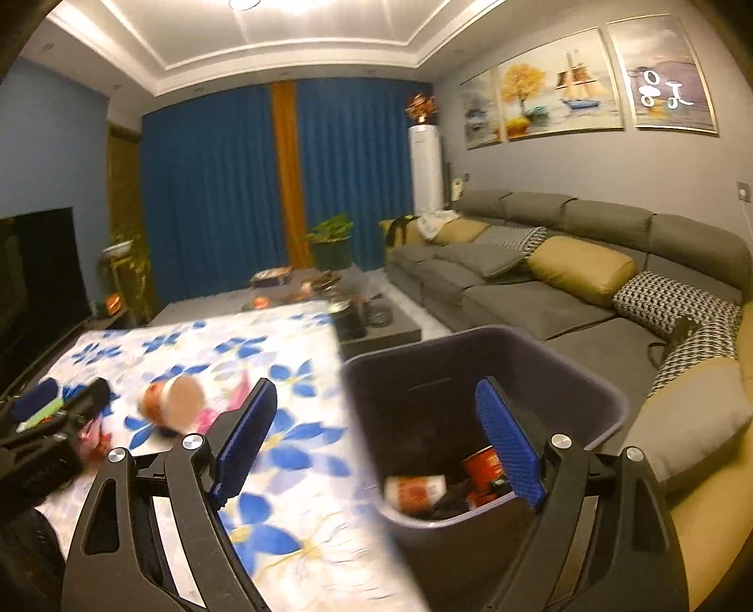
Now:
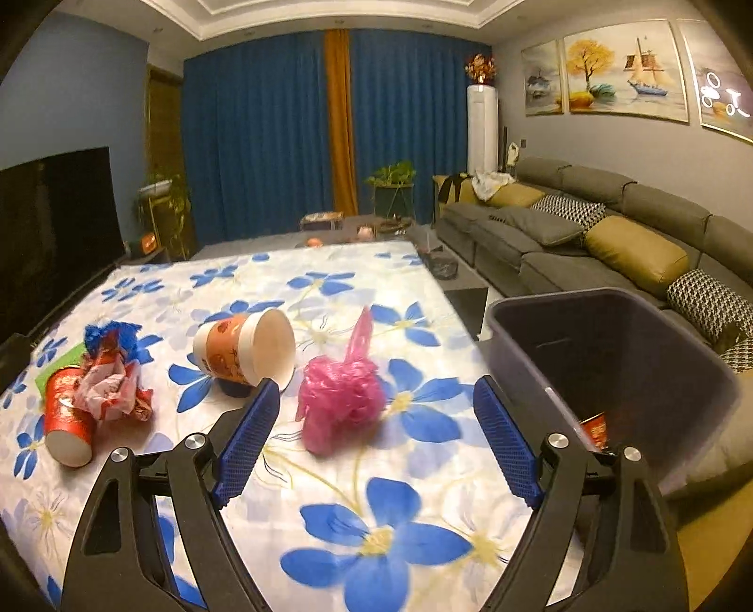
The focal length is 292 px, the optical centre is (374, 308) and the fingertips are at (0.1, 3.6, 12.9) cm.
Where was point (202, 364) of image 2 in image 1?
[146, 415]
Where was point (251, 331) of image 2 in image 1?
[168, 392]
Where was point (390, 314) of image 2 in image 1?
[284, 372]
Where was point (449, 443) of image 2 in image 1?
[301, 471]
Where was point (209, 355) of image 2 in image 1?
[146, 408]
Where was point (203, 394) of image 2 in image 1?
[146, 436]
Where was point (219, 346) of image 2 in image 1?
[150, 403]
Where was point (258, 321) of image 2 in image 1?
[172, 384]
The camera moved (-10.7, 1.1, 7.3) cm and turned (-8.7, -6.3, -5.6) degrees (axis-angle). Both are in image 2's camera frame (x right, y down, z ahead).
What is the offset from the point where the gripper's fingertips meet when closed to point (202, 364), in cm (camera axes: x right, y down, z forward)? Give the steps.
In image 1: (146, 415)
Lens distortion: too large to triangulate
Depth ~ 22.4 cm
Right of the camera ~ -15.3 cm
Down from the camera ~ 5.0 cm
From the fingertips = (right, down, depth) - fingertips = (-15.3, 5.0, 22.4) - (0.1, 3.6, 12.9) = (-15.4, 1.4, 9.5) cm
Between the fingers? no
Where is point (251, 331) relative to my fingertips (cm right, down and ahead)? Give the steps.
In image 1: (168, 392)
Lens distortion: too large to triangulate
Depth ~ 21.0 cm
Right of the camera ~ -9.5 cm
Down from the camera ~ 1.8 cm
From the fingertips = (right, down, depth) - fingertips = (-9.5, 1.8, 21.0) - (0.1, 3.6, 12.9) = (-9.6, -1.8, 8.1) cm
Between the fingers? no
